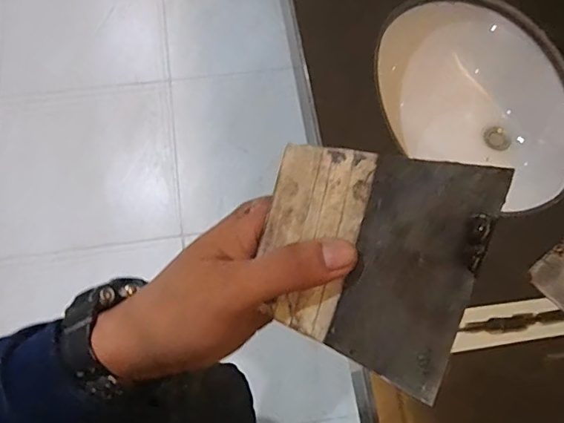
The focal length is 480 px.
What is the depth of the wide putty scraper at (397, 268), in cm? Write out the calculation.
Opposite edges: (510, 168), (426, 405)
Actual size ~ 11.8 cm
Size in pixels = sqrt((510 - 426)**2 + (405 - 168)**2) = 251 px
Distance from the camera = focal length * actual size / size in pixels = 480 * 11.8 / 251 = 22.6 cm
